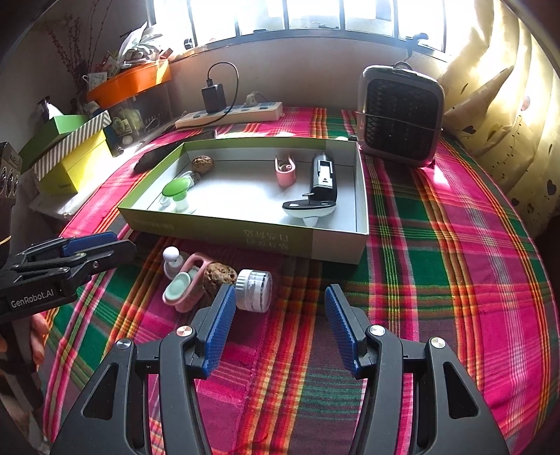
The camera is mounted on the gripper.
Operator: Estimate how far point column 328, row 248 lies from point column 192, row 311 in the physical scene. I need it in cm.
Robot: 11
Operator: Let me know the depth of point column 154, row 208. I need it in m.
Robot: 0.23
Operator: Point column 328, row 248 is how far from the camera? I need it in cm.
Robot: 15
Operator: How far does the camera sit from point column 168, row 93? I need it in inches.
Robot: 20
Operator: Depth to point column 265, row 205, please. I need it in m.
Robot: 0.21
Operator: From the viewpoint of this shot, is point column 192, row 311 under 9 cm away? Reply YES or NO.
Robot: NO
